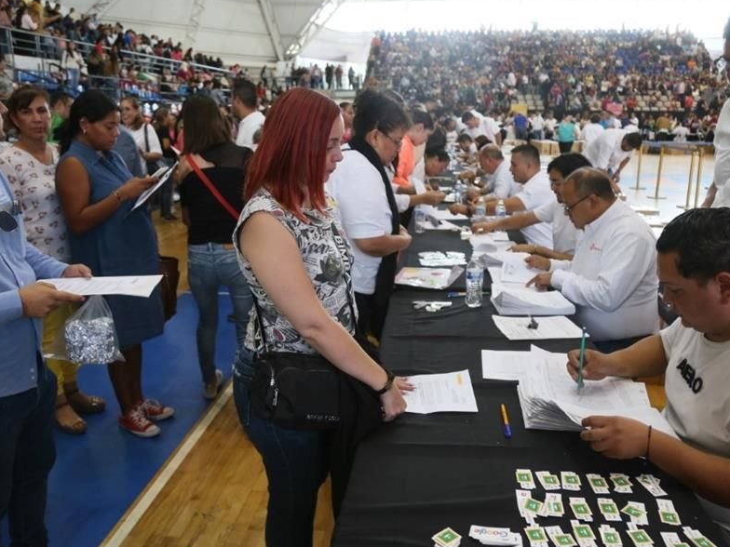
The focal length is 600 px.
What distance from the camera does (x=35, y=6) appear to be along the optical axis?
38.3 feet

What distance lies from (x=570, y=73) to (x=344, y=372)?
24.5m

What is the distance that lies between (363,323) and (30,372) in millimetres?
1486

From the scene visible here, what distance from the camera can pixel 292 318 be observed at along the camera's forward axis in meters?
1.27

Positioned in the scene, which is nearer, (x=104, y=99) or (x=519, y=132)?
(x=104, y=99)

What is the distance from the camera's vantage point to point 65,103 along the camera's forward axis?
420 cm

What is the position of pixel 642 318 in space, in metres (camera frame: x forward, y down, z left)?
(2.57, 0.19, -1.18)

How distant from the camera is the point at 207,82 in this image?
16074 mm

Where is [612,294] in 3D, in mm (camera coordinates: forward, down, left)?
(2417, 84, -993)

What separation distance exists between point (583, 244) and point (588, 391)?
4.14ft

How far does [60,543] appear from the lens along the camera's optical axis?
6.87 ft

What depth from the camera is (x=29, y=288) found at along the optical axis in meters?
1.43

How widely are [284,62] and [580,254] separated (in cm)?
2363

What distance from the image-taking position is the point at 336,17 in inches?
1044

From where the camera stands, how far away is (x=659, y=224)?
7.79 m

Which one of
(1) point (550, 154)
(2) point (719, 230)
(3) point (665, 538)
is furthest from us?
(1) point (550, 154)

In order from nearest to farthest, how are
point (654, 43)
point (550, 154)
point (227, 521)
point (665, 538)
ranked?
point (665, 538)
point (227, 521)
point (550, 154)
point (654, 43)

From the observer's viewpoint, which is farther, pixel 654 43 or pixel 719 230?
pixel 654 43

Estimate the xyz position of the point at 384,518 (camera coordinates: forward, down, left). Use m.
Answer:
(1.13, 0.46, -0.04)

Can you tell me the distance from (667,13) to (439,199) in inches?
1054

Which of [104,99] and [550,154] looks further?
[550,154]

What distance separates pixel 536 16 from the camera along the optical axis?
85.7 feet

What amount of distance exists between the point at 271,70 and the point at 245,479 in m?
22.8
